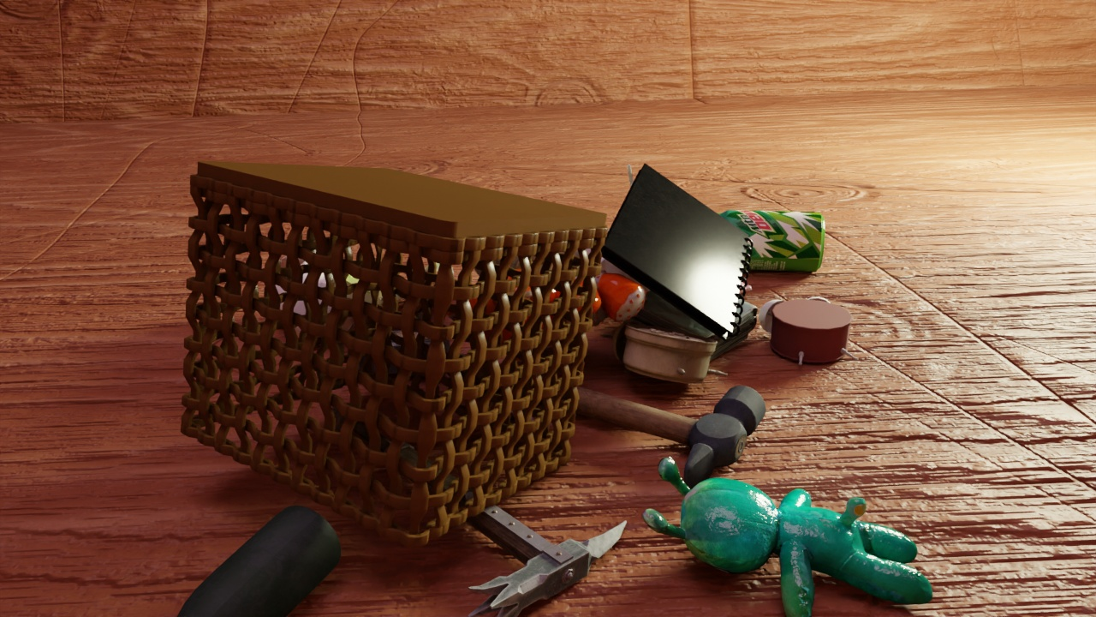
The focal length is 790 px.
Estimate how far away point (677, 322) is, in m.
0.877
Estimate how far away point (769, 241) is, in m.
1.058
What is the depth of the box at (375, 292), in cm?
95.2
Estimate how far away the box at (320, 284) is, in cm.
96.4
